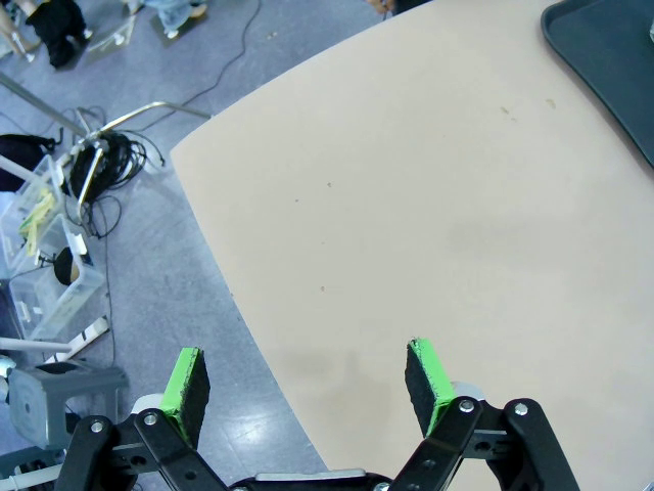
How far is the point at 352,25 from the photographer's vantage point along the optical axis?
4.648ft

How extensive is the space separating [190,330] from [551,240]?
1303 mm

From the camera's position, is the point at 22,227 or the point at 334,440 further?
the point at 22,227

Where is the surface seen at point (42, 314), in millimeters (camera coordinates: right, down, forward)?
(-1406, 310, 1501)

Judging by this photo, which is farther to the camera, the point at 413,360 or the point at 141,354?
the point at 141,354

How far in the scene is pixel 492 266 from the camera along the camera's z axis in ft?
0.98

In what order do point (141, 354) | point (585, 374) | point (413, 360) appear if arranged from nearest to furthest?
point (413, 360) < point (585, 374) < point (141, 354)

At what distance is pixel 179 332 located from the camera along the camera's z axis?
53.30 inches

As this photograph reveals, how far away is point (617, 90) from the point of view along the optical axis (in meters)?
0.29

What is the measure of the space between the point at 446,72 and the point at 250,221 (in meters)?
0.26

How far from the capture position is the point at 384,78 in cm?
35.4

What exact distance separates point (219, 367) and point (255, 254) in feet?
3.54

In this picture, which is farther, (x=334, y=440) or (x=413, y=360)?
(x=334, y=440)

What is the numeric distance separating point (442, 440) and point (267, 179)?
0.32 m

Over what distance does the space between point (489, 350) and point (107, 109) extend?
2.07 meters

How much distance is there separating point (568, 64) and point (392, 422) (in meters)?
0.41

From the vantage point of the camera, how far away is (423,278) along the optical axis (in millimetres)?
311

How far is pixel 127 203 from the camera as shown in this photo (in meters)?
1.53

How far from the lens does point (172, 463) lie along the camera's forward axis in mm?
75

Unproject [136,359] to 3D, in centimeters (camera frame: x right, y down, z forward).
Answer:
(-76.1, 44.2, 137.7)

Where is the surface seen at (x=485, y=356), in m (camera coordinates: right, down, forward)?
(0.142, 0.088, 0.286)

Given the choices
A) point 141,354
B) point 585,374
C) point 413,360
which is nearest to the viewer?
point 413,360

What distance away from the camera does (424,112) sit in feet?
1.11
